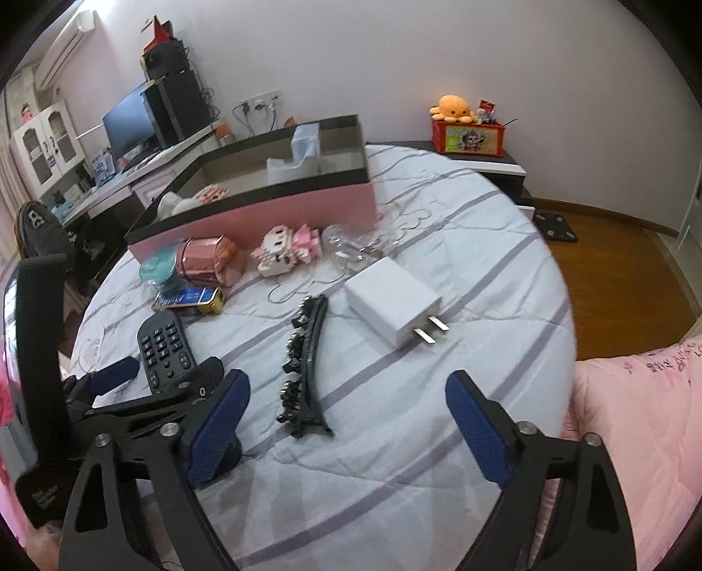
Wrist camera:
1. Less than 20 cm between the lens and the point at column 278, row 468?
Yes
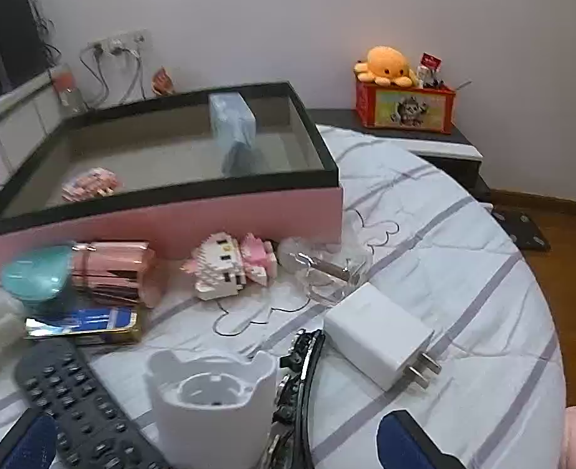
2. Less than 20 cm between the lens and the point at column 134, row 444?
Yes
